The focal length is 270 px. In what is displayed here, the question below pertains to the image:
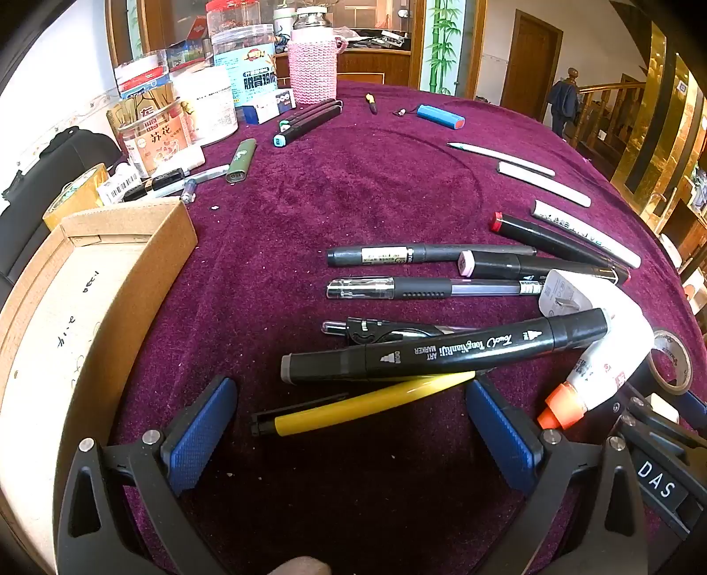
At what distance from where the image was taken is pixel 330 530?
76mm

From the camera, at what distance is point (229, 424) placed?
101 millimetres

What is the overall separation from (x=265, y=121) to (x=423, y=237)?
319 millimetres

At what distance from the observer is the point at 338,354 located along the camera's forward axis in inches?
4.07

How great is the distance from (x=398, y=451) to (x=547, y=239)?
173 millimetres

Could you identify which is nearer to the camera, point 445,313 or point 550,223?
point 445,313

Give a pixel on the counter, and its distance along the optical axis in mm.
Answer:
(353, 185), 204 mm

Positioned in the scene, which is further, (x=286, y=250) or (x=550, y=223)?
(x=550, y=223)

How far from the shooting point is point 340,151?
0.246 meters

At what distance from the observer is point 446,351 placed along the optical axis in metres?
0.093

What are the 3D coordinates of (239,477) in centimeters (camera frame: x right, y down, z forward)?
(-4.6, 7.4, 8.7)

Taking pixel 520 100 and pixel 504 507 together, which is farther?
pixel 520 100

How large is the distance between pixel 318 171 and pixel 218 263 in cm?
12.2

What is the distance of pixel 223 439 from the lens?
0.096 meters

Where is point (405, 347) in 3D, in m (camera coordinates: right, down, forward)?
(0.020, 0.019, 0.097)

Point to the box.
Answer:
(89,282)

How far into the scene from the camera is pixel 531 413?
10.1 centimetres

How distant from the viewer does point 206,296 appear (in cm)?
14.0

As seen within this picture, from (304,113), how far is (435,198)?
238 millimetres
